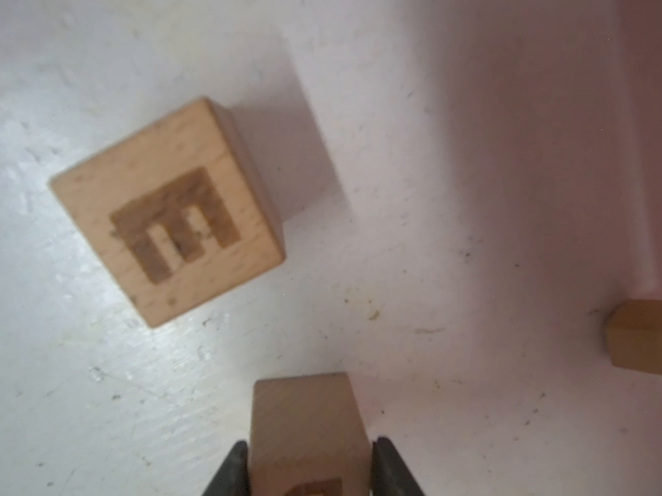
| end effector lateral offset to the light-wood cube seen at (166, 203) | 1.0 in left. |
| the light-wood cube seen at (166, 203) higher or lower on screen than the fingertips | Higher. |
